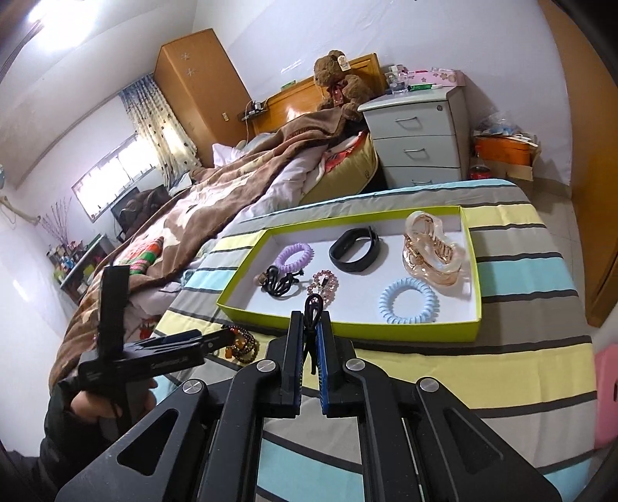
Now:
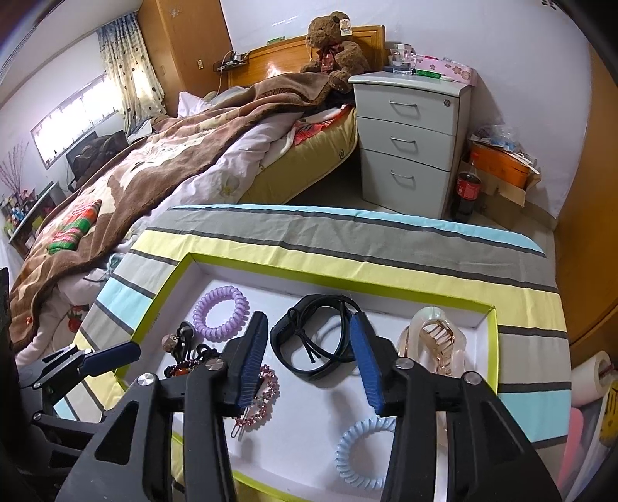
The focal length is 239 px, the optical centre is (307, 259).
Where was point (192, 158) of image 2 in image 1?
[243, 194]
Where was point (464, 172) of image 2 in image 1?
[474, 165]
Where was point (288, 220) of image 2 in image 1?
[331, 206]
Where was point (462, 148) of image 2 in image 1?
[468, 145]
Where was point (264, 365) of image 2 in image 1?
[327, 270]
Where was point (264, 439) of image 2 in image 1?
[330, 313]
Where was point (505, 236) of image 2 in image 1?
[480, 182]
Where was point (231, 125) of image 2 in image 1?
[269, 164]
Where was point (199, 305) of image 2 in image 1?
[279, 257]
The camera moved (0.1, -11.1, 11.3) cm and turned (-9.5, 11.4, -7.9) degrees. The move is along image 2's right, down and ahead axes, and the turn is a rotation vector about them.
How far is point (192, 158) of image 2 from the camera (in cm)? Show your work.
Same point in image 1: (243, 194)
Lens distortion: too large to triangulate
Depth by eye ≈ 69.5 cm
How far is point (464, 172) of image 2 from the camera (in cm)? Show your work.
Same point in image 1: (474, 165)
Lens distortion: too large to triangulate
Depth by eye ≈ 73.9 cm
